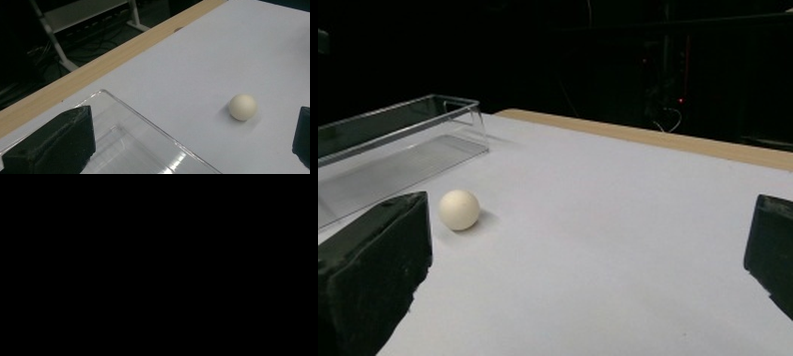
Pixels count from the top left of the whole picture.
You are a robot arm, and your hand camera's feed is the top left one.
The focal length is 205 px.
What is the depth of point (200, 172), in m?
0.264
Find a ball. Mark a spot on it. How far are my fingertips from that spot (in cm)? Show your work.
Where the fingertips would meet: at (193, 112), depth ≈ 11.4 cm
Ball: at (242, 107), depth ≈ 29.1 cm
Forward = object depth − fingertip depth = 29.1 − 11.4 = 17.7 cm
Right of the fingertips ≈ 8.6 cm
Down from the fingertips ≈ 0.4 cm
Distance = √(forward² + right² + down²) = √(17.7² + 8.6² + 0.4²) = 19.7 cm
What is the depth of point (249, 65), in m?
0.408
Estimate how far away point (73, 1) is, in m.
1.613
